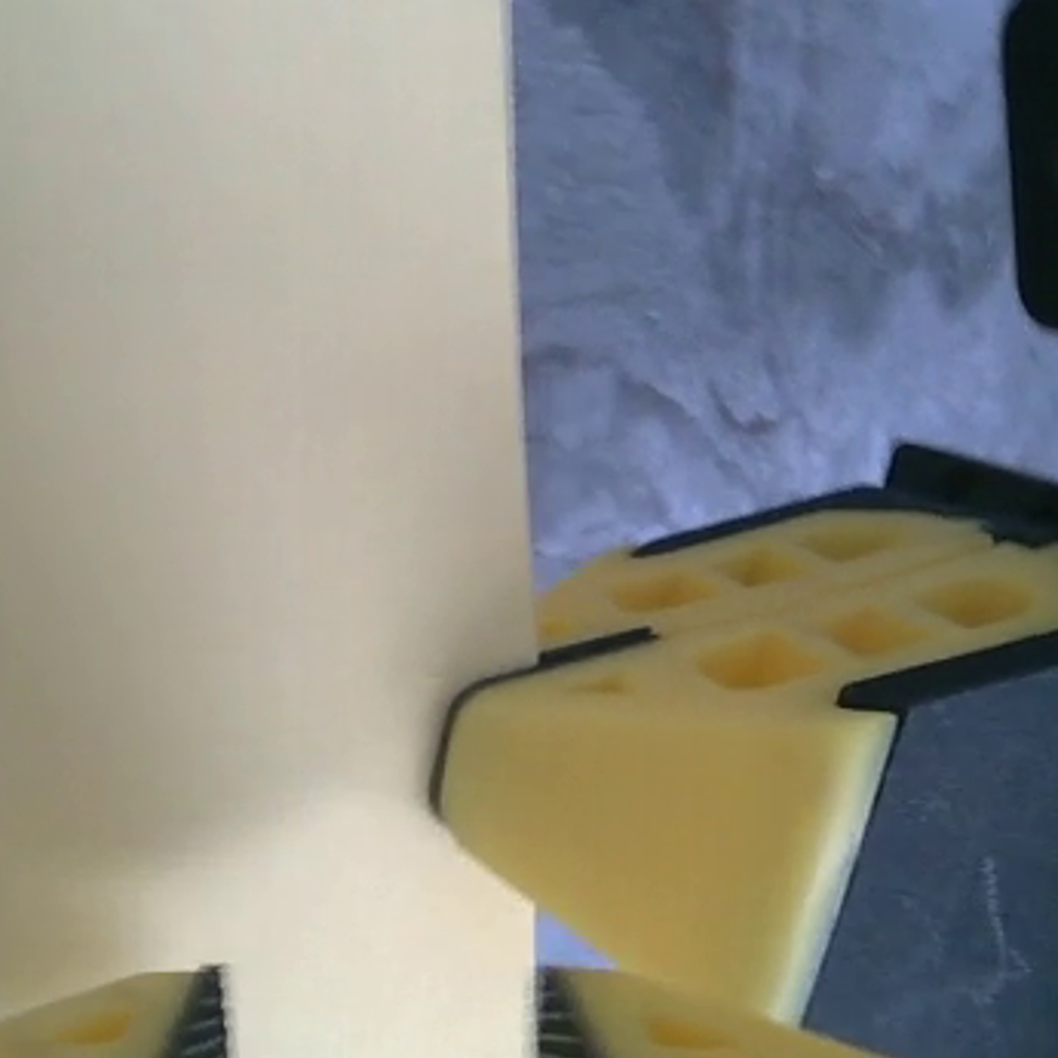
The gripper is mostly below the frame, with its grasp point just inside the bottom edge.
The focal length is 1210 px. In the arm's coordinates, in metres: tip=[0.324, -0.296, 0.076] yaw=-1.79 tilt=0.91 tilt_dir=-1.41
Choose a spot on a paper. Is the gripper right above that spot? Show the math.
Paper: pixel (102, 397)
Spot straight below the gripper: (141, 930)
Offset right in the image ≈ -0.004 m
Offset up in the image ≈ 0.048 m
Image right, in the arm's axes = (cos(yaw), sin(yaw)) = (cos(-1.79), sin(-1.79)) = (-0.217, -0.976)
Image up, in the arm's axes = (-sin(yaw), cos(yaw)) = (0.976, -0.217)
Move = offset right × image right + offset up × image up = -0.004 × (-0.217, -0.976) + 0.048 × (0.976, -0.217) = (0.048, -0.007) m
New position = tip + move = (0.324, -0.296) + (0.048, -0.007) = (0.372, -0.303) m
Distance to move = √(0.048² + (-0.007)²) = 0.049 m
Lined up (within 0.02 m)? 0.049 ≥ 0.02, so no
